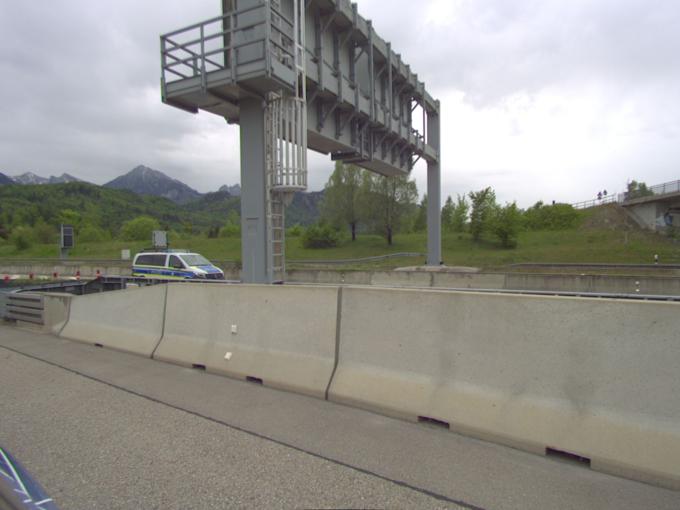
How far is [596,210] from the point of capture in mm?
59066

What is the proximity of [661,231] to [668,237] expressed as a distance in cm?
376

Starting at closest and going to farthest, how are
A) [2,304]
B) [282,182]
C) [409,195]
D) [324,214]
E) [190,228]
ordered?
[282,182] → [2,304] → [409,195] → [324,214] → [190,228]

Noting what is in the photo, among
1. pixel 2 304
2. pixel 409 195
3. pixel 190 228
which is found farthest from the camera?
pixel 190 228

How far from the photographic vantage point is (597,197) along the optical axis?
6833 centimetres

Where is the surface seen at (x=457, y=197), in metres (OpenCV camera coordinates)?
(17.38, -8.24, 62.31)

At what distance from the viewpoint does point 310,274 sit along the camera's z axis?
2514 centimetres

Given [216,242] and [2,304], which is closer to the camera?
[2,304]

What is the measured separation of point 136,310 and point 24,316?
5.55m

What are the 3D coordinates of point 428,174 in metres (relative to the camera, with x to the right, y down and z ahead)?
(4.72, -4.19, 22.49)

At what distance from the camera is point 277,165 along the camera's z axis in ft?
30.1

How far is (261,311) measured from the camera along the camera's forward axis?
5.28 metres

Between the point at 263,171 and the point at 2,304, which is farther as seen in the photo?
the point at 2,304

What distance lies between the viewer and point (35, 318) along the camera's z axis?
10.1 metres

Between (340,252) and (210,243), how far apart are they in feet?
87.5

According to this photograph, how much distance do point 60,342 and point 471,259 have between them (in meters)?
36.5

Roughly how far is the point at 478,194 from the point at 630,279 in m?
35.1

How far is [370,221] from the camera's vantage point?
164ft

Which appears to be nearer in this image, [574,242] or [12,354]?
[12,354]

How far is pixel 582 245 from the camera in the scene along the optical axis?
4840cm

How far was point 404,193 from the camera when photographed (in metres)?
48.8

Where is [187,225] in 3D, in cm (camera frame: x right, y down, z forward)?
(-2350, -448, 6571)

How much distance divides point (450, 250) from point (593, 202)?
101 feet
